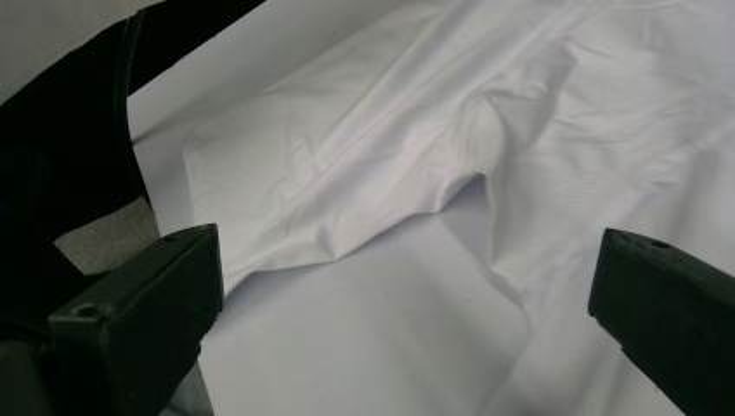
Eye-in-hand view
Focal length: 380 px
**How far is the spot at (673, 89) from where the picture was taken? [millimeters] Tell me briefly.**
Roughly 191 mm from the viewpoint.

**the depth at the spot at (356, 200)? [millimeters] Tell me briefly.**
It's about 227 mm away.

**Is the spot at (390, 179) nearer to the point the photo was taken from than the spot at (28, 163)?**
Yes.

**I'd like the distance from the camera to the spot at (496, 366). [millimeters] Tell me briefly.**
Approximately 155 mm.

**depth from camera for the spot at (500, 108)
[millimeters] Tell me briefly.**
Maybe 221 mm.

